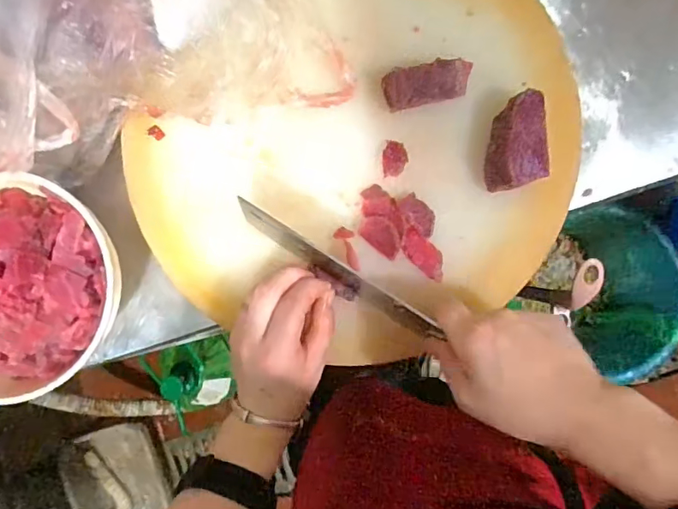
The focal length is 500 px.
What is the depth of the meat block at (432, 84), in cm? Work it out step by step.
Opposite edges: (381, 90), (472, 69)
True size ≈ 7.0 cm
Size in the image = √((472 - 381)² + (90 - 69)²) = 93 px
Distance from the camera = focal length · true size / size in the image = 500 · 7.0 / 93 = 37.6 cm
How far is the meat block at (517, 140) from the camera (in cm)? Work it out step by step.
Opposite edges: (519, 92), (519, 187)
True size ≈ 7.2 cm
Size in the image = 187 - 92 = 95 px
Distance from the camera = focal length · true size / size in the image = 500 · 7.2 / 95 = 37.9 cm
